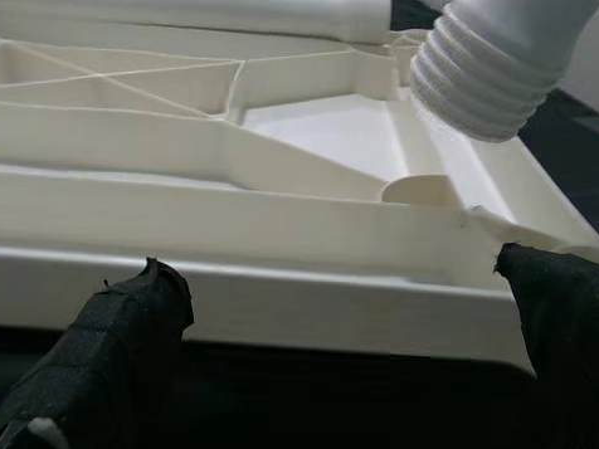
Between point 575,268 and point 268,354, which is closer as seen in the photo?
point 575,268

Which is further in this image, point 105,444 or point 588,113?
point 588,113

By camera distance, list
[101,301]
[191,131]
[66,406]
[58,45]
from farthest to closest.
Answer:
[58,45]
[191,131]
[101,301]
[66,406]

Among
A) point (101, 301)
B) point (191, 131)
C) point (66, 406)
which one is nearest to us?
point (66, 406)

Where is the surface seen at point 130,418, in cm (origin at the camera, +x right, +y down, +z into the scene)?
(-2.5, 2.8, 7.6)

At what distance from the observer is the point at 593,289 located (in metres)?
0.076

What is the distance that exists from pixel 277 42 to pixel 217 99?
2.94 inches

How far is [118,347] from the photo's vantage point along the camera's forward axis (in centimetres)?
7.4

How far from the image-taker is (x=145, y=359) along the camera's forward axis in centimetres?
8.1

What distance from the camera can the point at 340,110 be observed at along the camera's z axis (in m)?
0.311

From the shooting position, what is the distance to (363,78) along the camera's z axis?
33.2cm

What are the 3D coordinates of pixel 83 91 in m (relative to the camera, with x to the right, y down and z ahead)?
(-0.102, -0.063, 0.245)

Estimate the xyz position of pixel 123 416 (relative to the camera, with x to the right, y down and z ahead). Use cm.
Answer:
(-2.5, 2.7, 7.4)

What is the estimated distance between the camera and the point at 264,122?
0.922 ft

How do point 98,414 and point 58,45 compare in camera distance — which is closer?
point 98,414

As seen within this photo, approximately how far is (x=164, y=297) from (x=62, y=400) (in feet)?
0.105

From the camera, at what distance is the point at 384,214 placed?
0.523ft

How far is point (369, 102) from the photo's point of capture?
1.073 ft

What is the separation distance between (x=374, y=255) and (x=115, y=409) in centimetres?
10.8

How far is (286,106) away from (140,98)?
94 mm

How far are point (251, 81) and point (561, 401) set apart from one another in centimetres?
25.0

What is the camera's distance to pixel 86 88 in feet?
0.807

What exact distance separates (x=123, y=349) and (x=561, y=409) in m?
0.068
